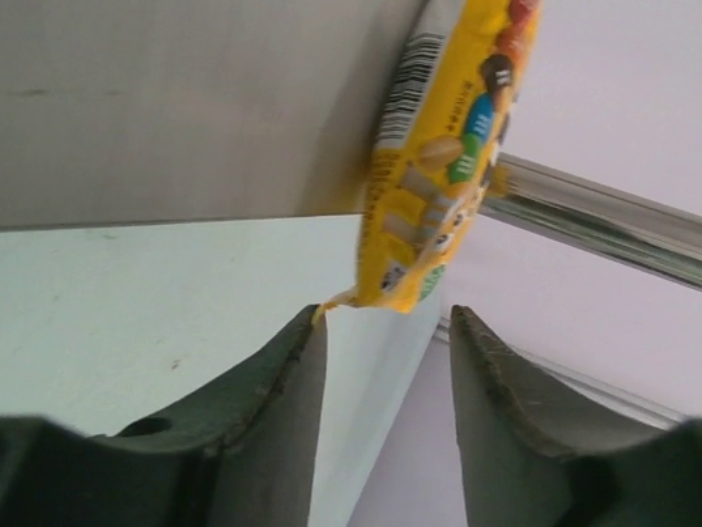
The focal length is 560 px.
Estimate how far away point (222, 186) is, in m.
0.093
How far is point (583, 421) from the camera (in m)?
0.075
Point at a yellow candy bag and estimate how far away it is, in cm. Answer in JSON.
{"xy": [460, 69], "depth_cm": 14.0}
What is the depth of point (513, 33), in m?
0.144
